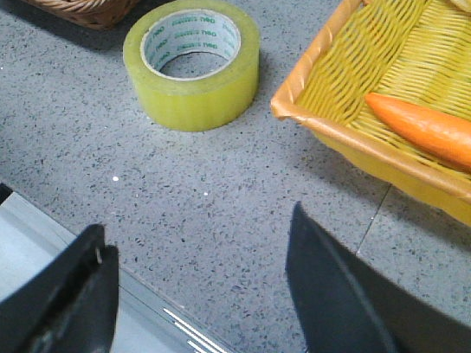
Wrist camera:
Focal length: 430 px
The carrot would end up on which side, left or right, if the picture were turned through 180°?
left
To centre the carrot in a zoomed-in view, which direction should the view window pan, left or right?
right
